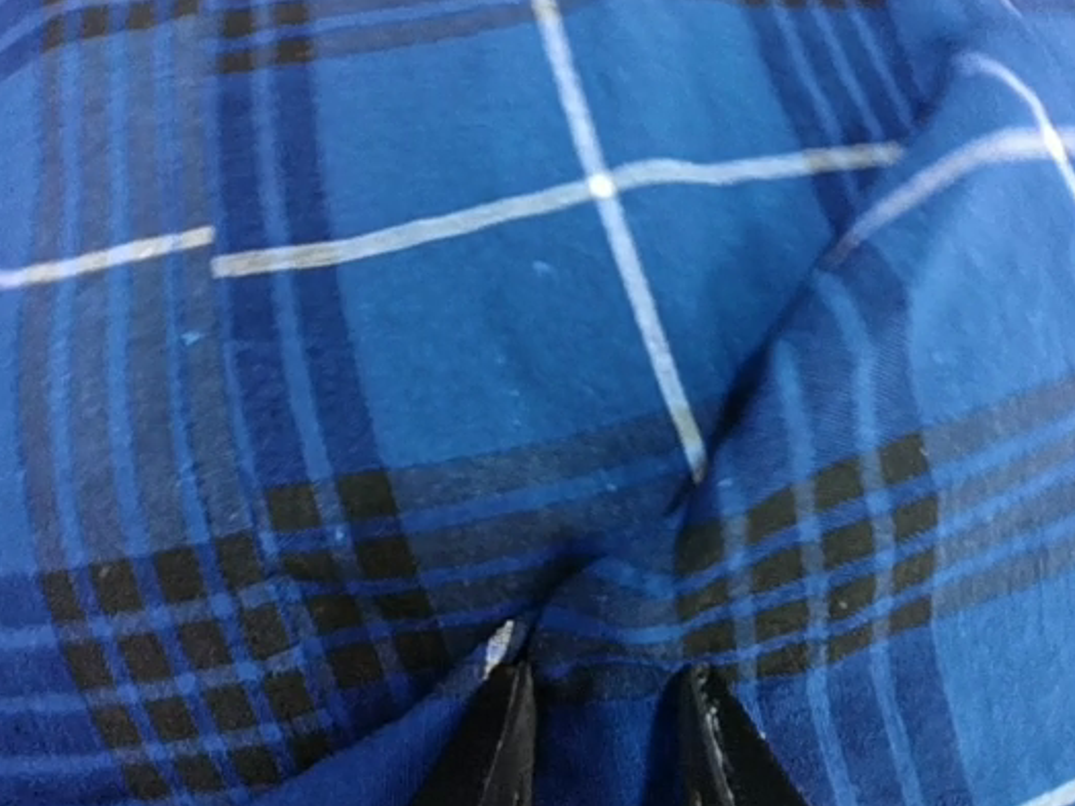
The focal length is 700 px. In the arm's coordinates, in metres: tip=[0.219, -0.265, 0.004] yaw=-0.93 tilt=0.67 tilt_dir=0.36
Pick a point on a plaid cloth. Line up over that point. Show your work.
Plaid cloth: at (616, 271)
Going straight down, the gripper lands at: (607, 699)
Gap right in the image ≈ 0.001 m
Gap up in the image ≈ 0.064 m
Image right, in the arm's axes = (cos(yaw), sin(yaw)) = (cos(-0.93), sin(-0.93)) = (0.598, -0.802)
Image up, in the arm's axes = (-sin(yaw), cos(yaw)) = (0.802, 0.598)
Move = gap right × image right + gap up × image up = 0.001 × (0.598, -0.802) + 0.064 × (0.802, 0.598) = (0.052, 0.037) m
New position = tip + move = (0.219, -0.265) + (0.052, 0.037) = (0.271, -0.228) m
Distance to move = √(0.052² + 0.037²) = 0.064 m
Lined up already (within 0.02 m)? 0.064 ≥ 0.02, so no
